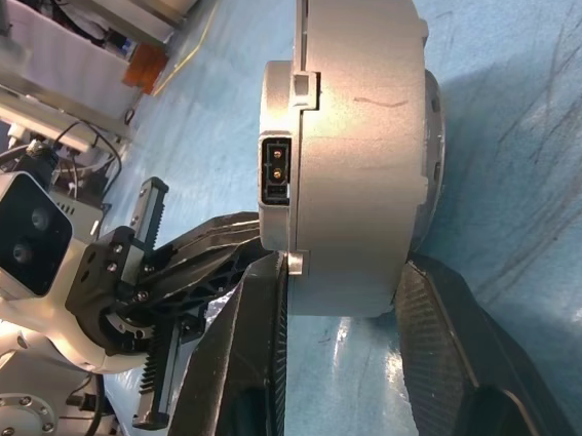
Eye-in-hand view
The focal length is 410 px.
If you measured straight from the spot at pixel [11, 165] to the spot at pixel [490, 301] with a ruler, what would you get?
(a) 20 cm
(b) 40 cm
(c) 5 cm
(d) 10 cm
a
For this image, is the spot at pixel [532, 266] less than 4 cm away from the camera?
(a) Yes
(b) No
b
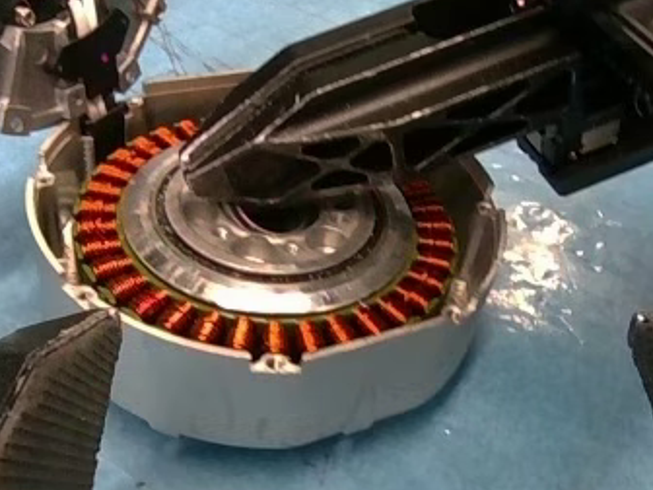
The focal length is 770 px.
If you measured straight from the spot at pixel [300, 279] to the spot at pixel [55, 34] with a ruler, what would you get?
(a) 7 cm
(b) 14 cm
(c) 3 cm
a
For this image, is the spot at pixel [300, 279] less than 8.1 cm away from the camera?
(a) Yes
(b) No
b
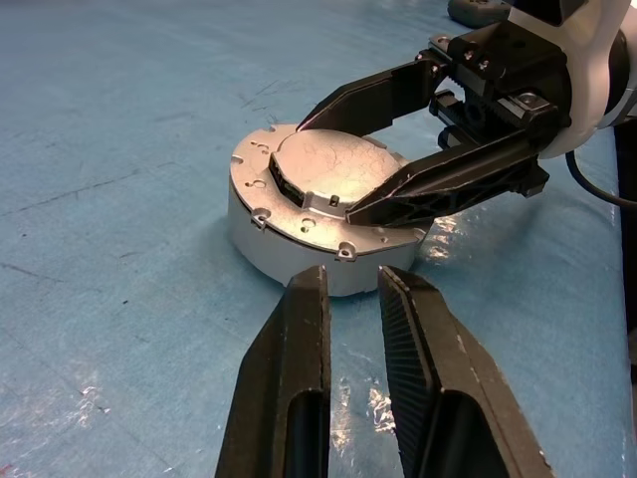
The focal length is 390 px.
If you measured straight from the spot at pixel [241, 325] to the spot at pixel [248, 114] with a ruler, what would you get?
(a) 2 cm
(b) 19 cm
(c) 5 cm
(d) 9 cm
b
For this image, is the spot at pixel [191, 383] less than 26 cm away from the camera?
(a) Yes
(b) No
a
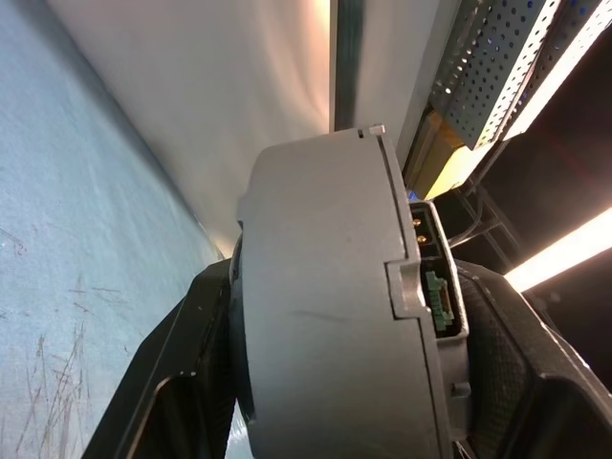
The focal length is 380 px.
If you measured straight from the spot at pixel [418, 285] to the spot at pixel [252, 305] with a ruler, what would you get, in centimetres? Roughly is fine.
3 cm
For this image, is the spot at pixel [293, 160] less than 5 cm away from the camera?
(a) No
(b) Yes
a
